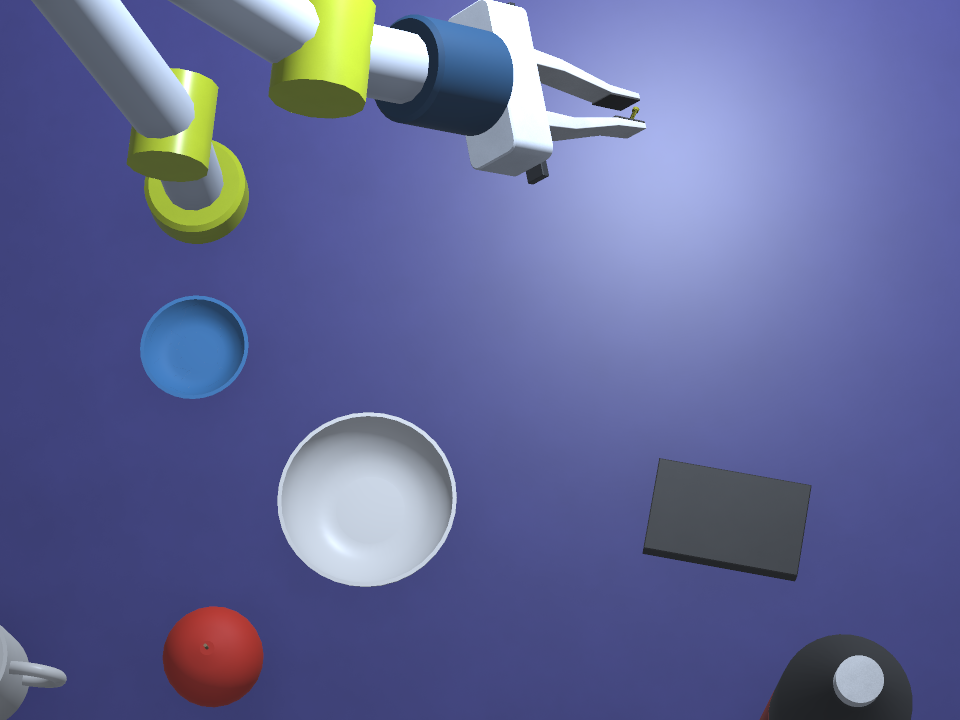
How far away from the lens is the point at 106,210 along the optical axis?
1984mm

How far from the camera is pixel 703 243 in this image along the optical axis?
77.25 inches

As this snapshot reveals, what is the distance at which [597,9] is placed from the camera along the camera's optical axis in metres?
2.026

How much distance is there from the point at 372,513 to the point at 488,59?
43.9 cm

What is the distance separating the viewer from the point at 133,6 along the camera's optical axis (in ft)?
6.686

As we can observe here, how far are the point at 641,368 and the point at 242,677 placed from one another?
1.298 feet

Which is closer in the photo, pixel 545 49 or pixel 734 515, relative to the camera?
pixel 734 515

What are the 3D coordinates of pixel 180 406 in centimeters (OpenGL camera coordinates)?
(-23.5, -3.6, -193.3)

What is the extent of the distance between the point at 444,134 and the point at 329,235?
0.126 metres

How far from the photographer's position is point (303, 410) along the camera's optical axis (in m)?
1.929

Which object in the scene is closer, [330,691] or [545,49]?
[330,691]

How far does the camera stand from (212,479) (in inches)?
75.36

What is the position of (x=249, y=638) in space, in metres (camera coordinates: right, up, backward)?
(-0.170, -0.206, -1.819)

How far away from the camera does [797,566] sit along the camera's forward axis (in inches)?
73.25

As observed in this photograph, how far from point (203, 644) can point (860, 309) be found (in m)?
0.577

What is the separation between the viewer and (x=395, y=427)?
189.2 centimetres
